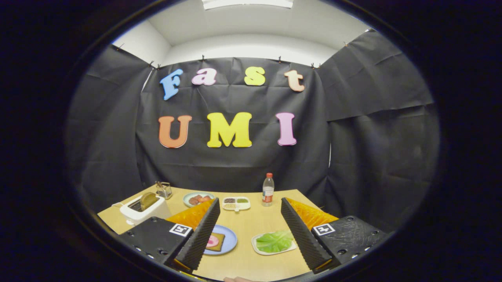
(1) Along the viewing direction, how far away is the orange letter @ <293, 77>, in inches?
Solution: 40.1
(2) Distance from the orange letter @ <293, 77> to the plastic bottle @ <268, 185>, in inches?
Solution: 43.4
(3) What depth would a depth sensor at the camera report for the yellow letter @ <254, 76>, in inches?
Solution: 39.2
